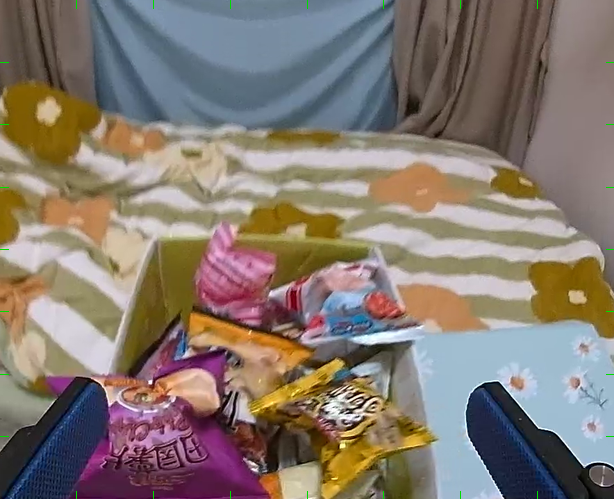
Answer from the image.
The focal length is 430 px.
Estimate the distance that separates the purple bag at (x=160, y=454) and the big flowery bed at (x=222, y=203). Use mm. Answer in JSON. {"result_mm": 889}
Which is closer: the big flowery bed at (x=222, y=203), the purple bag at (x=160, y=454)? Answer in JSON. {"result": "purple bag"}
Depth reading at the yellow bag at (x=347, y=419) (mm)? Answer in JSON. {"result_mm": 258}
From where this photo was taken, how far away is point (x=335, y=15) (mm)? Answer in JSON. {"result_mm": 1429}
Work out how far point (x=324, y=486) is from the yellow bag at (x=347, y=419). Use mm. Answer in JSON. {"result_mm": 46}
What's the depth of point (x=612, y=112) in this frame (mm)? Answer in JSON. {"result_mm": 1048}
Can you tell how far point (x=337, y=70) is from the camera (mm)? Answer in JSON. {"result_mm": 1566}
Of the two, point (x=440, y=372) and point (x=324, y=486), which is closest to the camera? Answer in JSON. {"result": "point (x=324, y=486)"}
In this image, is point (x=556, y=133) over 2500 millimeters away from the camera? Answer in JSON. {"result": false}
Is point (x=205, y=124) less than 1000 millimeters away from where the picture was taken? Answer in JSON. {"result": false}
